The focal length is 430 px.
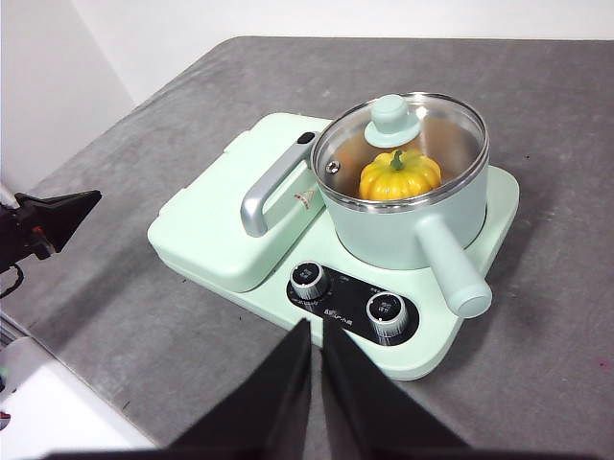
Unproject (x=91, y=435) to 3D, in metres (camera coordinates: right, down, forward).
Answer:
(-0.224, 0.209, 0.437)

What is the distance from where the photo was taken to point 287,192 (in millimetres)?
451

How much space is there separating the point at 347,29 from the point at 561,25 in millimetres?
397

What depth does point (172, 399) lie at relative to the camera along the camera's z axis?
441 millimetres

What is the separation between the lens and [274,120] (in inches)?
22.83

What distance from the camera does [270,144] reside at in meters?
0.540

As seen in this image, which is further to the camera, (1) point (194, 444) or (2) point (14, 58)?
(2) point (14, 58)

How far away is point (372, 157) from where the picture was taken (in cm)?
45.4

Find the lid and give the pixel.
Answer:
[402, 144]

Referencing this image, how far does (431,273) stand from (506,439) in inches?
5.60

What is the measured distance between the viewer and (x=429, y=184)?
409 mm

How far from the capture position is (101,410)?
453mm

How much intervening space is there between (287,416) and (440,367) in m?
0.344

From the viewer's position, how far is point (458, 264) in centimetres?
31.9

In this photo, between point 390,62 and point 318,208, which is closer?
point 318,208

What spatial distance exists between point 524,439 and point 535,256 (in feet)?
0.597

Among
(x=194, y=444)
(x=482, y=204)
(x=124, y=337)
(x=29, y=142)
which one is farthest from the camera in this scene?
(x=29, y=142)

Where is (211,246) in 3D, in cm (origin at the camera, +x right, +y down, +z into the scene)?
(-10.7, 1.9, 44.8)
